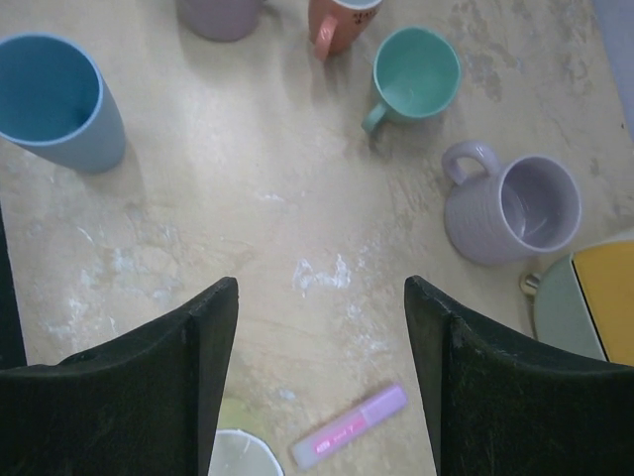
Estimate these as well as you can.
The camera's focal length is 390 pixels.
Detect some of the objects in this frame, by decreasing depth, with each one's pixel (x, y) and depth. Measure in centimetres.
- green mug: [417, 73]; 40.5 cm
- lavender mug: [530, 205]; 39.8 cm
- pink marker: [325, 441]; 35.4 cm
- orange mug: [334, 25]; 34.2 cm
- blue cup: [56, 105]; 31.2 cm

